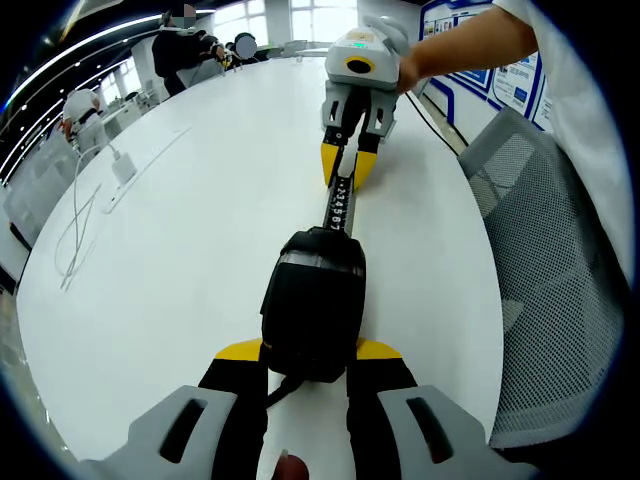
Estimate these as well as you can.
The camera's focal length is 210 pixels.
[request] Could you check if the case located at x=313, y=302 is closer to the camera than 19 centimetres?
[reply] Yes.
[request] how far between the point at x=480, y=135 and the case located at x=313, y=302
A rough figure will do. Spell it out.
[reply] Forty centimetres.
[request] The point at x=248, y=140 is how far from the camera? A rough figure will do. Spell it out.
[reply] Thirty-two centimetres.
